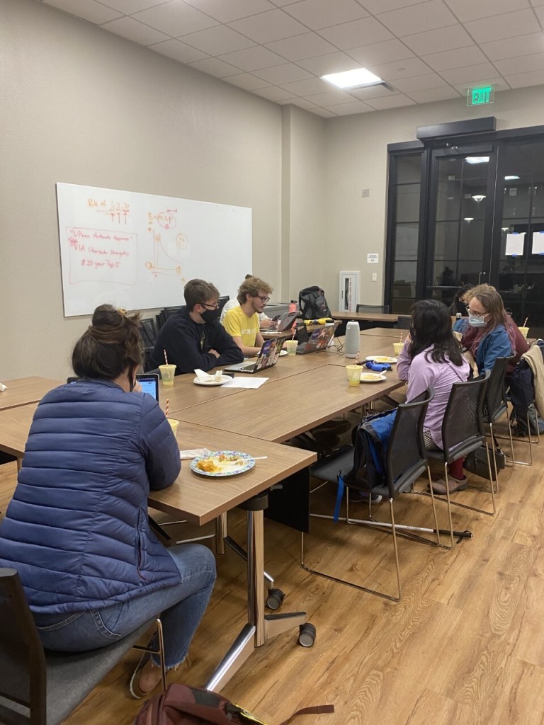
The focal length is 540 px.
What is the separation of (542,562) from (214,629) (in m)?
1.54

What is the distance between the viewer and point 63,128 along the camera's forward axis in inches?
170

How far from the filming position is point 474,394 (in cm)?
274

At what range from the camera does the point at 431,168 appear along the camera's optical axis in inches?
271

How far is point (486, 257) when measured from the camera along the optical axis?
21.8 feet

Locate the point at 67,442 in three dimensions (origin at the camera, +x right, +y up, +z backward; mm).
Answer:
(-522, -205, -1368)

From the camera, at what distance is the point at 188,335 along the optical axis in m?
3.35

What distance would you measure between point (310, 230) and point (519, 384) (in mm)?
4314

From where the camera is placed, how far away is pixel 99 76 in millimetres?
4551

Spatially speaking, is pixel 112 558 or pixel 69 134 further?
pixel 69 134

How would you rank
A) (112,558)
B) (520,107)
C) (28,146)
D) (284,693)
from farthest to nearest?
(520,107), (28,146), (284,693), (112,558)

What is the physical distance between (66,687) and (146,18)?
468 centimetres

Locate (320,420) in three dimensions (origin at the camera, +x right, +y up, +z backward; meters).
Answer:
(0.21, -0.25, -2.30)

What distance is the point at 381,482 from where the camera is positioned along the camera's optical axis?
7.57ft

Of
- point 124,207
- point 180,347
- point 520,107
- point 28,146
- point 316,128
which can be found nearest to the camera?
point 180,347

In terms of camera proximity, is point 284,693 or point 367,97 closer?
point 284,693

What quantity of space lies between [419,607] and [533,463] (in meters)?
2.02

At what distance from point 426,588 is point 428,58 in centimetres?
497

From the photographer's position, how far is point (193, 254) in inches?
223

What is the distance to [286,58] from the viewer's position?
5.18 metres

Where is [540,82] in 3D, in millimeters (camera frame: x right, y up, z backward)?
(2955, 3087, -5902)

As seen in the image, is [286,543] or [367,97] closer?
[286,543]

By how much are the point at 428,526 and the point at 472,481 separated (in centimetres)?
75
